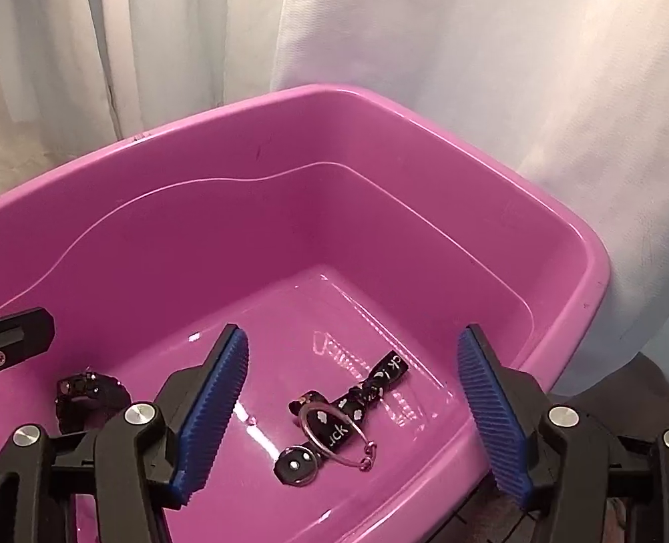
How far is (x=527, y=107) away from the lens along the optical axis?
9.70 inches

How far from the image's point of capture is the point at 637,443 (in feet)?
0.21

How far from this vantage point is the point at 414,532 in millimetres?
104

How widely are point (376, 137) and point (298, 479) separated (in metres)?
0.26

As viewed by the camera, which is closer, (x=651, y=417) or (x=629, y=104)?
(x=629, y=104)

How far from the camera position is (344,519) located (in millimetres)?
257

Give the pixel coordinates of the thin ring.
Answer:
(334, 428)

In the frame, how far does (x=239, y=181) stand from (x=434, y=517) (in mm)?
251

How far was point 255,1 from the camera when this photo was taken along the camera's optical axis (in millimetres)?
331

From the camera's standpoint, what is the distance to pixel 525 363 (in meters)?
0.15

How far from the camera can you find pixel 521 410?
0.08 metres

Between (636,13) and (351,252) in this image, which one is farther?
(351,252)

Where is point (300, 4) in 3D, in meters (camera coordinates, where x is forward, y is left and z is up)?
(0.239, 0.026, 0.182)

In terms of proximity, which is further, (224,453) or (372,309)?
(372,309)

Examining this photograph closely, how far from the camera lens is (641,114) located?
142 millimetres

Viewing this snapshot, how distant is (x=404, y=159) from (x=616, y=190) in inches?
5.92

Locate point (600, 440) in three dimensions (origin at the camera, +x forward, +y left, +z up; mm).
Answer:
(63, -51, -34)

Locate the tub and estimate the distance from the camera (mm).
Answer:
(17,211), 185 mm

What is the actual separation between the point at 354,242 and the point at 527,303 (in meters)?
0.16
